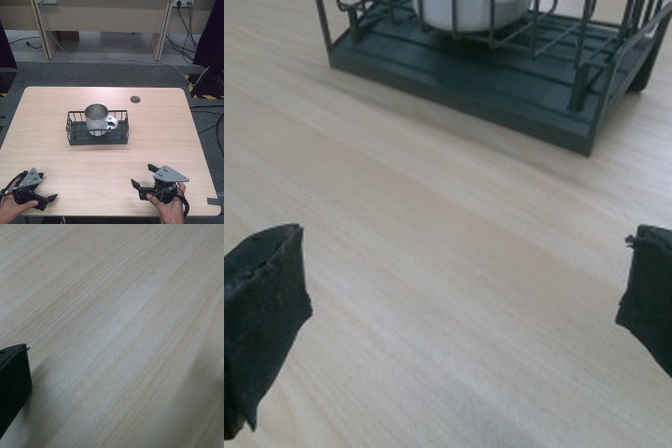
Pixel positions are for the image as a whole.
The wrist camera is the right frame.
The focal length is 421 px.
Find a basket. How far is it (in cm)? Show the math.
Location: (472, 80)
Opposite edges: (342, 70), (640, 70)
Size in the image = 640 - 342 = 298 px
Real size ≈ 21.9 cm
Distance = focal length · real size / size in the image = 421 · 21.9 / 298 = 30.9 cm
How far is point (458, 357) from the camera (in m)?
0.16
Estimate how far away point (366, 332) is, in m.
0.17
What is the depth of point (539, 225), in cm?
21.0
